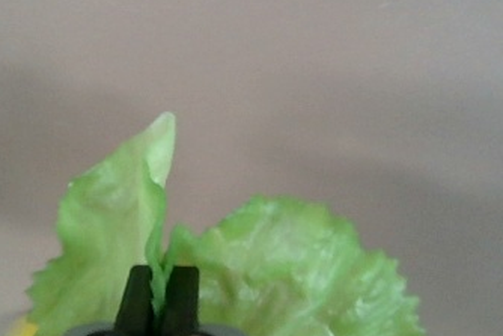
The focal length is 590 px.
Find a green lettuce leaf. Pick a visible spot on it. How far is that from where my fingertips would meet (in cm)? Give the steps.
Where the fingertips would meet: at (167, 302), depth ≈ 16.4 cm
Green lettuce leaf: at (289, 276), depth ≈ 16.8 cm
Forward = object depth - fingertip depth = 16.8 - 16.4 = 0.4 cm
Right of the fingertips ≈ 3.5 cm
Down from the fingertips ≈ -0.6 cm
Total distance = sqrt(forward^2 + right^2 + down^2) = sqrt(0.4^2 + 3.5^2 + (-0.6)^2) = 3.6 cm
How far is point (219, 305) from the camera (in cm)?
16.2
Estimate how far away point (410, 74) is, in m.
0.343
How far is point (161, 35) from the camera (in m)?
0.348
